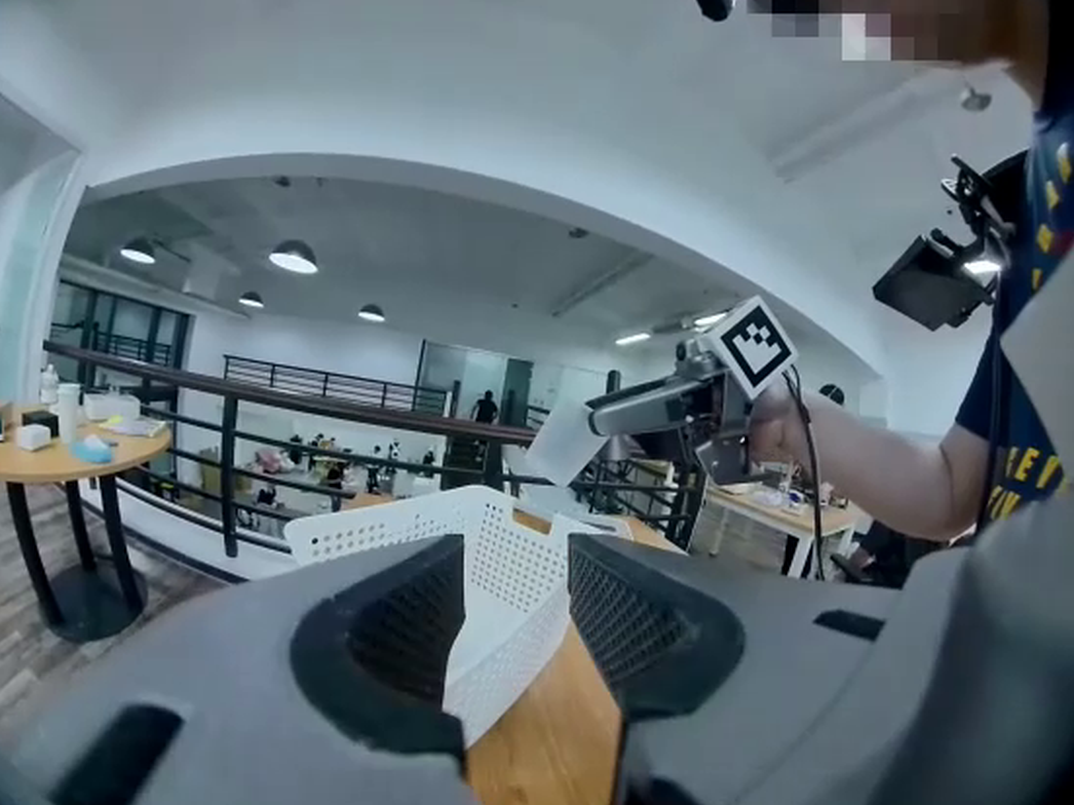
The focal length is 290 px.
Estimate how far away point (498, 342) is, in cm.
614.9
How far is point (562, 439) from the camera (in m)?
0.27
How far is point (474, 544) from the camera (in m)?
0.51
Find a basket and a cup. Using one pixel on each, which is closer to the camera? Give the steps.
Basket: at (507, 579), depth: about 46.0 cm
Cup: at (560, 443), depth: about 26.9 cm
Depths: 26.9 < 46.0
Answer: cup
